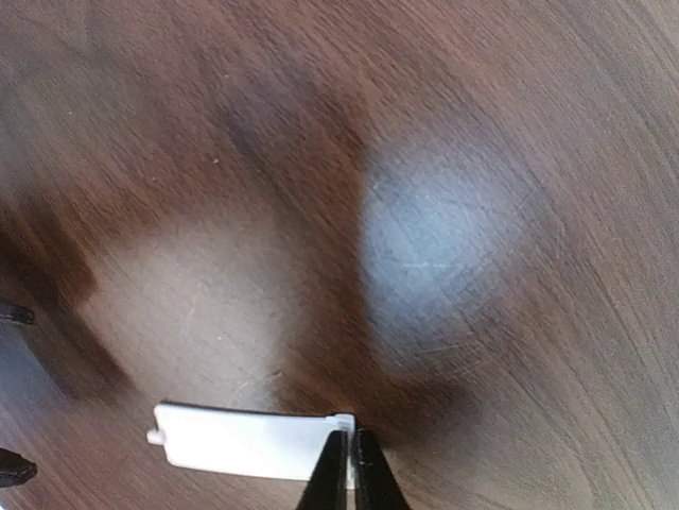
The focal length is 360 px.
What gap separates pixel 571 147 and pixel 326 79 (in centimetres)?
6.7

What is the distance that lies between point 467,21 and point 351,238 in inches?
2.57

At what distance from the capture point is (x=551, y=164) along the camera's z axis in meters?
0.082

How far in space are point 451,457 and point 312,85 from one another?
112mm

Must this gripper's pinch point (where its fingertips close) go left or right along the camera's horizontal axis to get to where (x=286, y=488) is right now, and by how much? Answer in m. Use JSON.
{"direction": "left", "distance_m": 0.020}

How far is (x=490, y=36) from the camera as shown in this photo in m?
0.078

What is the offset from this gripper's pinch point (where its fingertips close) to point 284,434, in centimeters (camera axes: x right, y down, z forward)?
(-1.9, -0.2, 0.2)

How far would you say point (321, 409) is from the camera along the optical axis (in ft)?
0.306

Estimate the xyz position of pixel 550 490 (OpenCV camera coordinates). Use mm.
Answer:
(75, 87, 97)

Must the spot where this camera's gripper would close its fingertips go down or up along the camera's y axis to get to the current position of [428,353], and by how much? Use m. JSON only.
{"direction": "up", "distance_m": 0.028}

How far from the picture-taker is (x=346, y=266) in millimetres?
87

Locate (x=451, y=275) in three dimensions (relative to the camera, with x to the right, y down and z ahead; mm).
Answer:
(27, 6, 87)

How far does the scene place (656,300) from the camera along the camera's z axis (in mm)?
86

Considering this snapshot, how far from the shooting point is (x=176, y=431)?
0.096m

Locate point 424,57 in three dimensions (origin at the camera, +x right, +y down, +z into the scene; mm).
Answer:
(20, -49, 79)

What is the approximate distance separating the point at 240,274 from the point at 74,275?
58 mm

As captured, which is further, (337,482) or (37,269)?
(37,269)

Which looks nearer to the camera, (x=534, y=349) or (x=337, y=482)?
(x=337, y=482)

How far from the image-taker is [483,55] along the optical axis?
0.079m

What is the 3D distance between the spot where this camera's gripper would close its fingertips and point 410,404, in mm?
21

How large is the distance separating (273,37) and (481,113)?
5.6 centimetres

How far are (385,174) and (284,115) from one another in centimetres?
2.9

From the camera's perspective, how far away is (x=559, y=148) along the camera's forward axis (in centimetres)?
8.1

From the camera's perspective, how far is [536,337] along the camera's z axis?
0.089 meters
